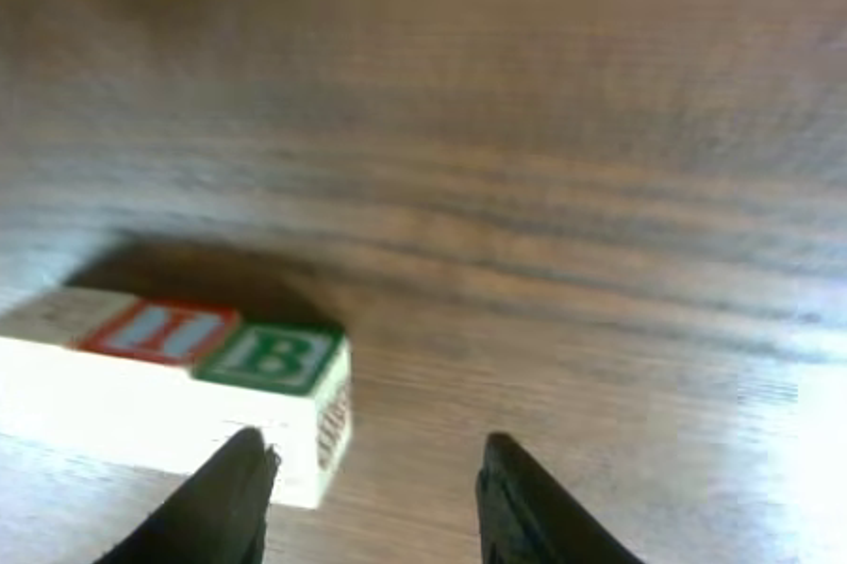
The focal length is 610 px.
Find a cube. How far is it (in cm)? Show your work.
Pixel: (125, 378)
Opposite edges: (144, 467), (175, 302)
Size in pixels = √((175 − 144)² + (467 − 302)²) = 168 px
Actual size ≈ 4.1 cm
Depth = focal length × actual size / size in pixels = 610 × 4.1 / 168 = 14.9 cm
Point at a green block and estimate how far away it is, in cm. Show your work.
Pixel: (272, 359)
Opposite edges: (211, 353), (328, 363)
Size in pixels = √((328 − 211)² + (363 − 353)²) = 117 px
Actual size ≈ 2.8 cm
Depth = focal length × actual size / size in pixels = 610 × 2.8 / 117 = 14.6 cm
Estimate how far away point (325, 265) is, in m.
0.152
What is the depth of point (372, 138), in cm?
13.8
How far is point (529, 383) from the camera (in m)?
0.148
